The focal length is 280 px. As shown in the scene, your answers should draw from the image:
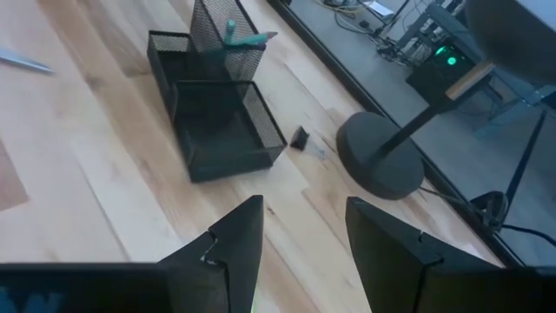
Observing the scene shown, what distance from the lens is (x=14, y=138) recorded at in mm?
258

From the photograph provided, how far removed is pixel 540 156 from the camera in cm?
302.2

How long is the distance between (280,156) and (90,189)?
21.5 cm

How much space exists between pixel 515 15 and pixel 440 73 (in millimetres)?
2668

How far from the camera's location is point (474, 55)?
2301 mm

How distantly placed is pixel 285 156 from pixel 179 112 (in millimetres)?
146

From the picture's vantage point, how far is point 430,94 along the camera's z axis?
260.4cm

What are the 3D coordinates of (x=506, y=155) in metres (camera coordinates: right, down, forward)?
(2.208, -0.024, 2.703)

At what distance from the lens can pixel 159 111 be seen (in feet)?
1.11

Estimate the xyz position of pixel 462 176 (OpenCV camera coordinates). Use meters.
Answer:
(1.430, 0.143, 2.178)

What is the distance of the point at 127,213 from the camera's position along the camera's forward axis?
26.4cm

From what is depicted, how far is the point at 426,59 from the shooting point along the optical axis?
2575mm

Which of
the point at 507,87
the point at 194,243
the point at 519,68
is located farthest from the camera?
the point at 507,87

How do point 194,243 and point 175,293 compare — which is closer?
point 175,293

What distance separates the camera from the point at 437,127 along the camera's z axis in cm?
243.9

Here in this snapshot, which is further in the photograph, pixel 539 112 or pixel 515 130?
pixel 539 112

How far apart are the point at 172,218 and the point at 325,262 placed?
0.17m

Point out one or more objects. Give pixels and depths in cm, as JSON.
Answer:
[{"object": "teal pen", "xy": [255, 39], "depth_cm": 29.8}]
